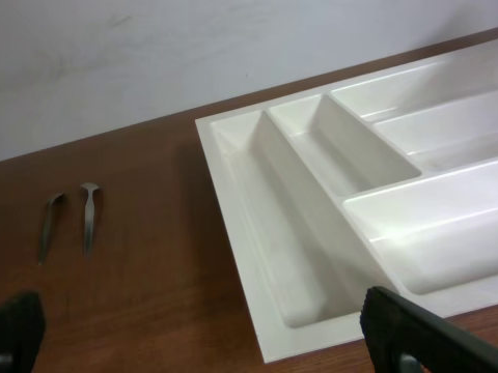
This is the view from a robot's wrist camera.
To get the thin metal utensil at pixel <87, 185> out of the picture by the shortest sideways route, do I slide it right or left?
Left.
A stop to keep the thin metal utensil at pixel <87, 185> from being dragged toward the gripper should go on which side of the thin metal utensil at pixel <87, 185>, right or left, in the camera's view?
Right.
